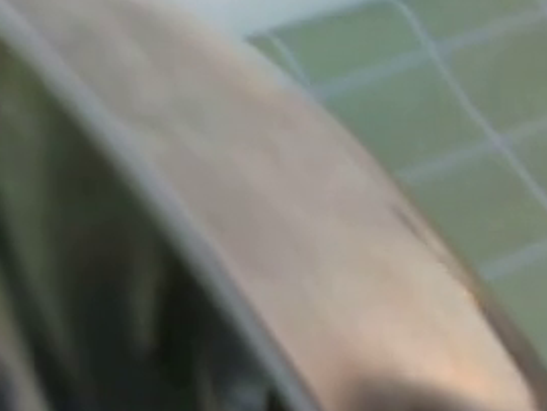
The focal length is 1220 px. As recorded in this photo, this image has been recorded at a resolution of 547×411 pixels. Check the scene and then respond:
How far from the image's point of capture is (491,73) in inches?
18.72

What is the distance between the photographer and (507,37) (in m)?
0.488

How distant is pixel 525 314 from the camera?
41.2 centimetres

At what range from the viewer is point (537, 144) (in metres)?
0.456

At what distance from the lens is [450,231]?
1.409ft

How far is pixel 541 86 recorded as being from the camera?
1.554 feet

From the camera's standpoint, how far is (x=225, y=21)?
463mm

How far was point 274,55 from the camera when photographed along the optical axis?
18.67 inches

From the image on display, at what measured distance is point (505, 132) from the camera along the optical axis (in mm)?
458
